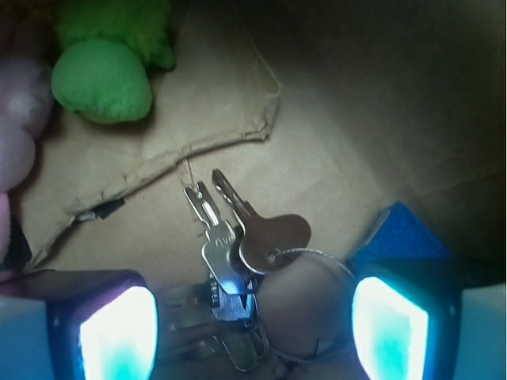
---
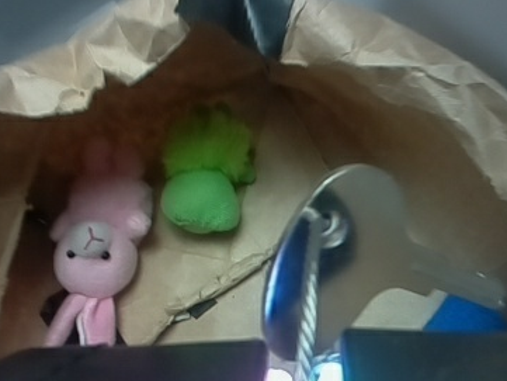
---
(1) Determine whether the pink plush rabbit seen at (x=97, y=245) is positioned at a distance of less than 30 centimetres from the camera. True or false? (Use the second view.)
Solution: true
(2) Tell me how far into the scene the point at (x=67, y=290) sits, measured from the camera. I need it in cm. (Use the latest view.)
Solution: The point at (x=67, y=290) appears at a camera distance of 23.3 centimetres.
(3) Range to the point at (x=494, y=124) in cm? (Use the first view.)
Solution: The distance between the camera and the point at (x=494, y=124) comes out to 7.1 centimetres.
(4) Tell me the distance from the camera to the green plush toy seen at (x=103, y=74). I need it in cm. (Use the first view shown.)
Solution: The camera is separated from the green plush toy seen at (x=103, y=74) by 9.0 centimetres.
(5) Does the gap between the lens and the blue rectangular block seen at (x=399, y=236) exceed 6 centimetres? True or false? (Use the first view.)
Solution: true
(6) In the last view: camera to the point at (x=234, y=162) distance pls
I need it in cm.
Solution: In camera coordinates, the point at (x=234, y=162) has a depth of 22.9 centimetres.
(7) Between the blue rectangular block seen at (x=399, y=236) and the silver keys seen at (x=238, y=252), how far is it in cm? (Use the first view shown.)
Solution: A string stretched from the silver keys seen at (x=238, y=252) to the blue rectangular block seen at (x=399, y=236) would measure 6.3 centimetres.
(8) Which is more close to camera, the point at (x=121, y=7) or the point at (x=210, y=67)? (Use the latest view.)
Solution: Of the two, the point at (x=121, y=7) and the point at (x=210, y=67), the one nearest the camera is the point at (x=121, y=7).
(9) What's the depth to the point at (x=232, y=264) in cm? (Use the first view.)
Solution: Along the camera's viewing axis, the point at (x=232, y=264) is 11.0 centimetres out.
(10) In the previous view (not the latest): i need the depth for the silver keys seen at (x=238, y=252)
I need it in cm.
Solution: The silver keys seen at (x=238, y=252) are at a depth of 11.0 centimetres.
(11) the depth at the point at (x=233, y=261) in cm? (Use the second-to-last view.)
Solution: From the lens, the point at (x=233, y=261) is about 11.0 centimetres away.
